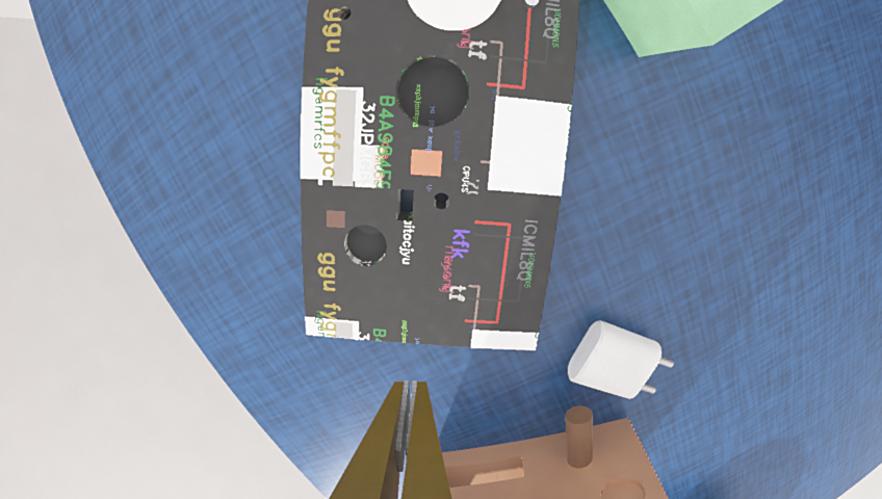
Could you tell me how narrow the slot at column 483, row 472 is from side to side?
0.7 inches
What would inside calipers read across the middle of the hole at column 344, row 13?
0.2 inches
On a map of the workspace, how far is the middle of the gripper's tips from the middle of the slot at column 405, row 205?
1.4 inches
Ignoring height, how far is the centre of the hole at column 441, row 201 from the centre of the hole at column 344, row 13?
3.6 inches
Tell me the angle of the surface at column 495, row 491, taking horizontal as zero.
90°
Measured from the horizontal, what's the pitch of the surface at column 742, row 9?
0°
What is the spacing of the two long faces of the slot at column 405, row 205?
0.3 inches
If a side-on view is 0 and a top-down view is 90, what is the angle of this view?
71°
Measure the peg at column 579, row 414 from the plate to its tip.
1.4 inches
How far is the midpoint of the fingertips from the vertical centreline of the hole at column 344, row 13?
4.8 inches
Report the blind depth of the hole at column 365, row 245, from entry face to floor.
0.2 inches
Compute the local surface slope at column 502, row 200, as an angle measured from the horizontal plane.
0°
